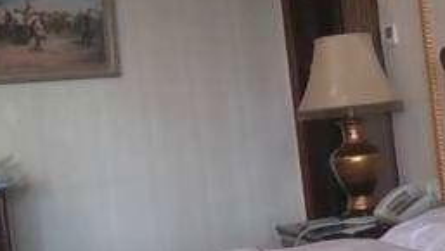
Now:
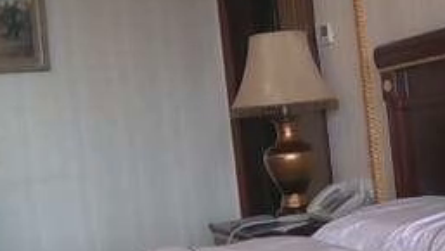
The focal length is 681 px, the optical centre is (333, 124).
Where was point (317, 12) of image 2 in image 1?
[382, 14]
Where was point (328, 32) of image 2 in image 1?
[393, 33]
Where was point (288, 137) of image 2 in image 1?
[354, 139]
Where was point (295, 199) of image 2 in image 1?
[361, 202]
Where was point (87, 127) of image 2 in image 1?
[157, 131]
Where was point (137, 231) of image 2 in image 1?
[206, 232]
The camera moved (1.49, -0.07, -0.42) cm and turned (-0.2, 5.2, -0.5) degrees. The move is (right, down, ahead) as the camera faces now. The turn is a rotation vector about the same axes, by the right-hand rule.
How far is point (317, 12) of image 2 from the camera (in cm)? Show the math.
Same point in image 1: (382, 14)
Lens distortion: small
With the camera's turn undone = (382, 14) rotated by (0.2, -5.2, 0.5) degrees = (321, 12)
Disparity in x = 321 - 317 = 4 px, too small to triangulate
Depth ≈ 290.2 cm
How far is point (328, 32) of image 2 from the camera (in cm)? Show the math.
Same point in image 1: (393, 33)
Lens distortion: small
With the camera's turn undone = (393, 33) rotated by (0.2, -5.2, 0.5) degrees = (332, 31)
Disparity in x = 332 - 328 = 4 px, too small to triangulate
Depth ≈ 283.8 cm
